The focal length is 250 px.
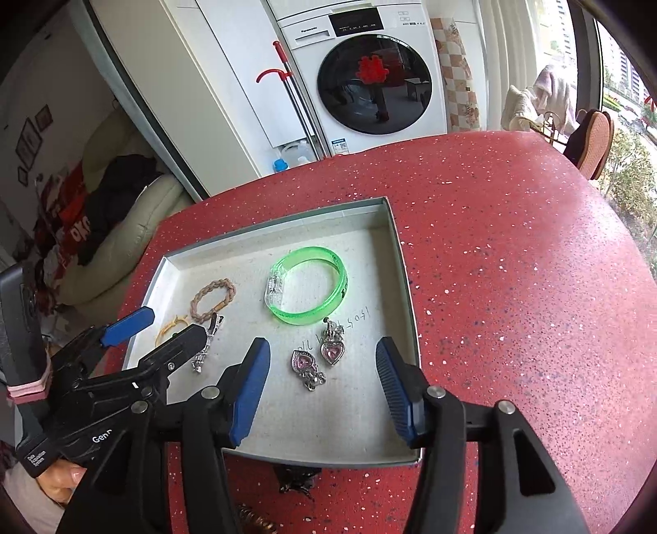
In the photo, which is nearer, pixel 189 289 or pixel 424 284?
pixel 424 284

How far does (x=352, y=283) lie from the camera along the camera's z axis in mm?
213

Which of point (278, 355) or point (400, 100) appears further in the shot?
point (400, 100)

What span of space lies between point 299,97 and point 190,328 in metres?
0.90

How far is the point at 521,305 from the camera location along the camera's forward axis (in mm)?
154

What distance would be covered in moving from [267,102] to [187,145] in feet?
1.36

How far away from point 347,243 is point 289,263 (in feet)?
0.20

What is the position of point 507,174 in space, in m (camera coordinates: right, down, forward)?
(0.232, -0.133, 0.231)

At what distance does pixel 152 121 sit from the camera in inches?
26.10

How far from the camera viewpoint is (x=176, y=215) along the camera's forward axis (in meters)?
0.44

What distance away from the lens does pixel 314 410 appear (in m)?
0.16

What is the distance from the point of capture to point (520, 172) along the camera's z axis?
226 mm

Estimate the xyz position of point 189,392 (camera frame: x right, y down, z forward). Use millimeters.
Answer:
(-127, 106, 201)

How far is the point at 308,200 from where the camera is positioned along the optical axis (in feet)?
1.01

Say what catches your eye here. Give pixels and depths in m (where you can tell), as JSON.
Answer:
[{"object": "red speckled table", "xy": [513, 267], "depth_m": 0.173}, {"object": "grey tray", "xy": [405, 288], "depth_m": 0.165}, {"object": "green bangle", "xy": [310, 286]}]

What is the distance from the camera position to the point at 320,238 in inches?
10.13

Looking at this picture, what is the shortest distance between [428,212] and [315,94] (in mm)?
956

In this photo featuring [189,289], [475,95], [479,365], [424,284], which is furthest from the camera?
[475,95]
